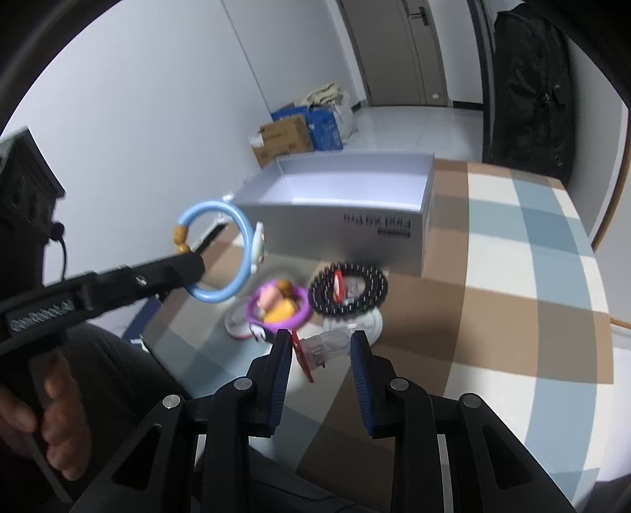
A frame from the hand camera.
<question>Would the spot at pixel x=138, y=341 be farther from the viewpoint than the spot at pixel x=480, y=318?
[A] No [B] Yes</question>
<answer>[B] Yes</answer>
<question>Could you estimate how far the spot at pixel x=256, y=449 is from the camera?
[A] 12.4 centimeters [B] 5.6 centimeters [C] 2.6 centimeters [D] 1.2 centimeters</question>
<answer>[A] 12.4 centimeters</answer>
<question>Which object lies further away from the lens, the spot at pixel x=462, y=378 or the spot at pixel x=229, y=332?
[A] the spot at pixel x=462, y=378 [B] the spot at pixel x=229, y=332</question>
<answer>[B] the spot at pixel x=229, y=332</answer>
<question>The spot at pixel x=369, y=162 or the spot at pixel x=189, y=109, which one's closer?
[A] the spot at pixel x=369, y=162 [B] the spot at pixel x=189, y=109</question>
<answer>[A] the spot at pixel x=369, y=162</answer>
